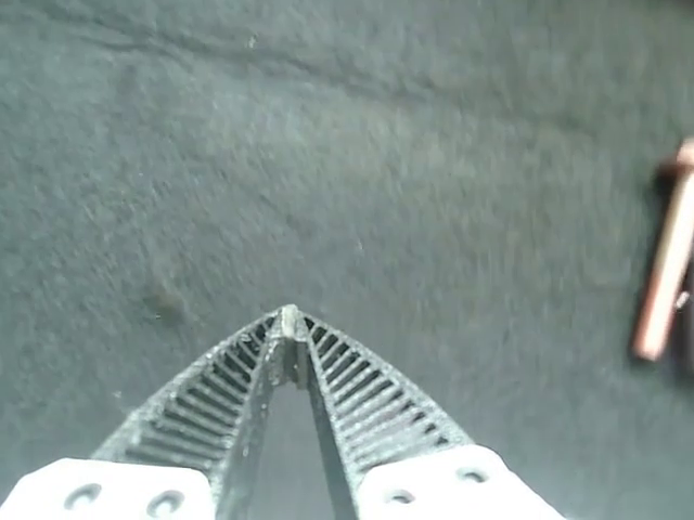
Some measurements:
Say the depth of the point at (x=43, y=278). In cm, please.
roughly 14.4 cm
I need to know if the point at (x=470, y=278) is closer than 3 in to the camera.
no
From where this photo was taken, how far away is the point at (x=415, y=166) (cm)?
roughly 15.9 cm
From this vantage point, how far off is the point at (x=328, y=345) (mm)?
roughly 115 mm
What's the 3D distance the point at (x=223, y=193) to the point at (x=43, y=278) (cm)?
roughly 5.7 cm
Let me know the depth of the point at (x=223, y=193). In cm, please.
roughly 15.3 cm
